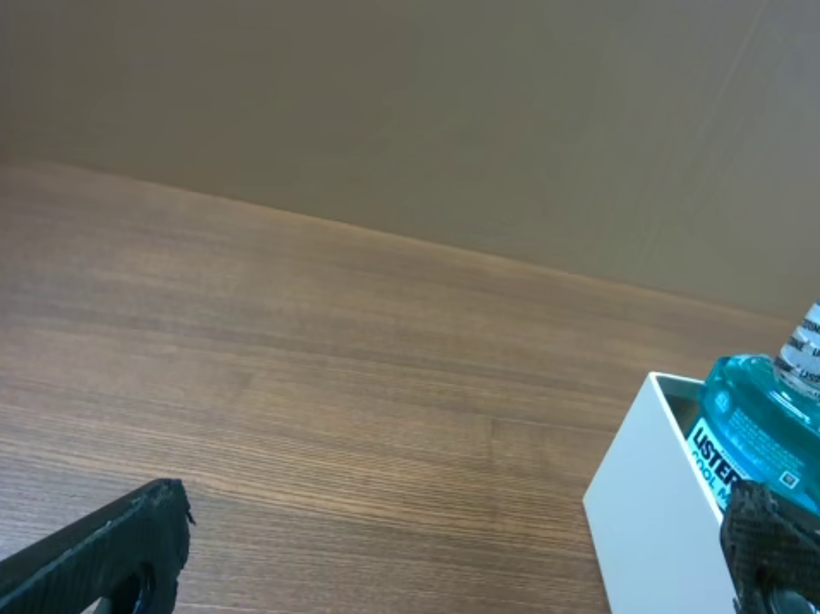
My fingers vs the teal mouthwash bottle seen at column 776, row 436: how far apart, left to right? Right by 134 millimeters.
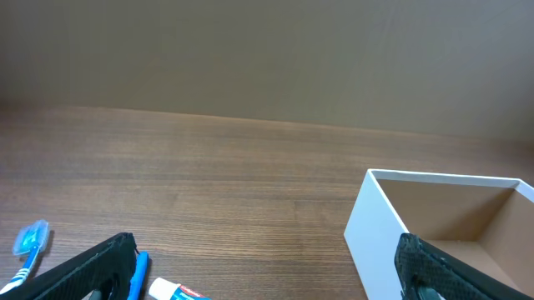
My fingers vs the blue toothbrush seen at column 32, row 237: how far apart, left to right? Left by 235 millimeters.
